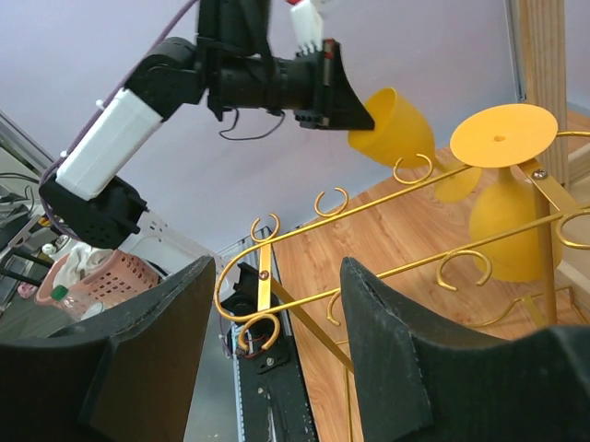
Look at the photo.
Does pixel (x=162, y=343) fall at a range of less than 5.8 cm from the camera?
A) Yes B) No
B
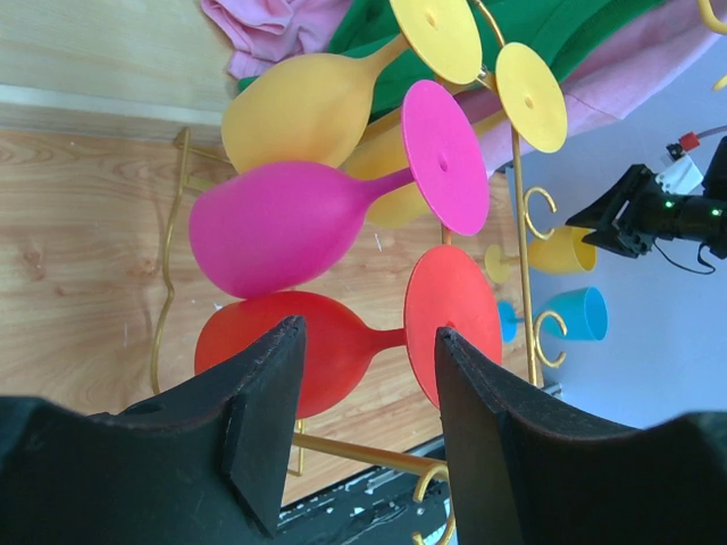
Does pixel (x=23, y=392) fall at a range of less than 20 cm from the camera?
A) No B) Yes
A
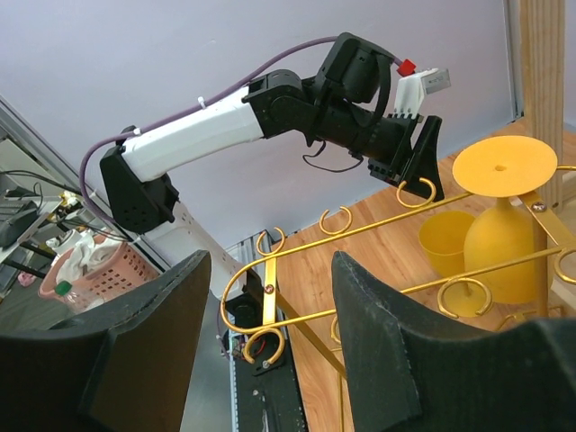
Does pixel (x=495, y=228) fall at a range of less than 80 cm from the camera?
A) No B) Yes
B
